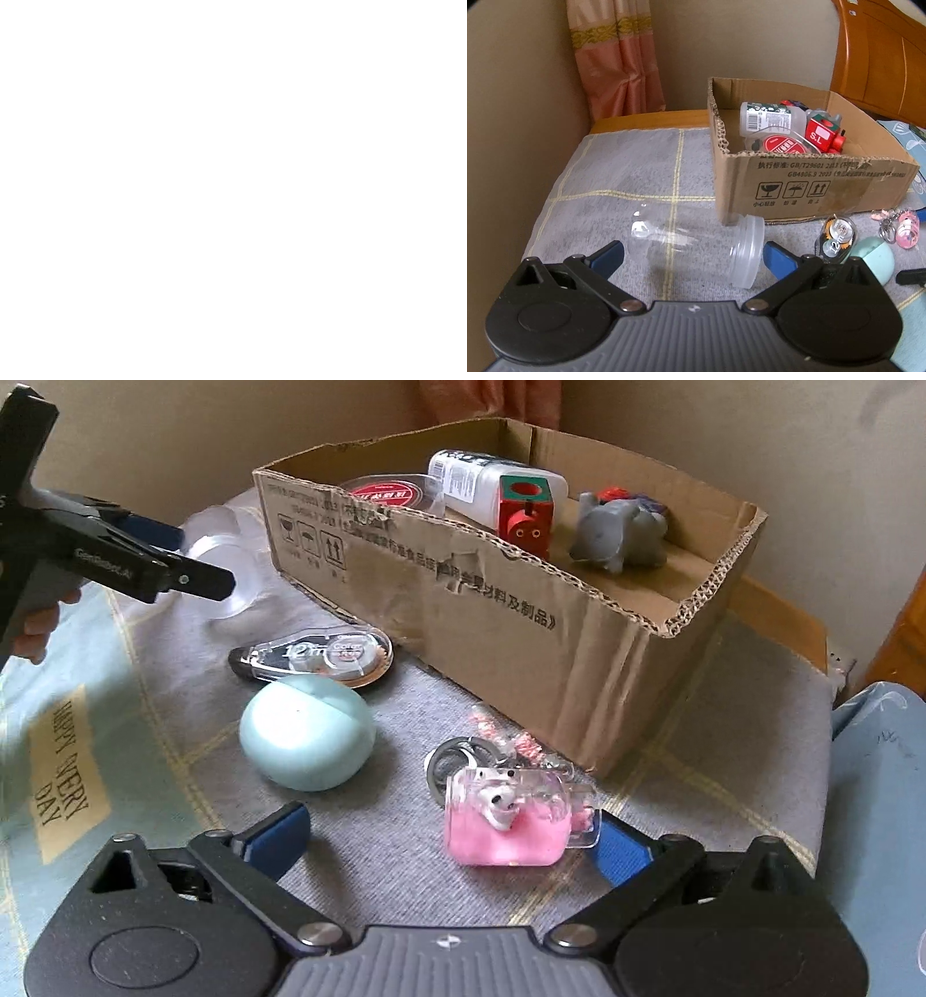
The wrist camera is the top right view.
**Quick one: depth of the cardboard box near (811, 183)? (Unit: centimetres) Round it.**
16

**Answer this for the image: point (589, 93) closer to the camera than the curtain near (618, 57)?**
No.

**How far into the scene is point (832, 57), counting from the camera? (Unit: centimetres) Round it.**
63

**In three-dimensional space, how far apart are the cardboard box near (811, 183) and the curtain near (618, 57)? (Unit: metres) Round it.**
0.55

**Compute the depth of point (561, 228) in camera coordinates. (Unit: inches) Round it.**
7

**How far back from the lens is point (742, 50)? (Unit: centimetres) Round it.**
69

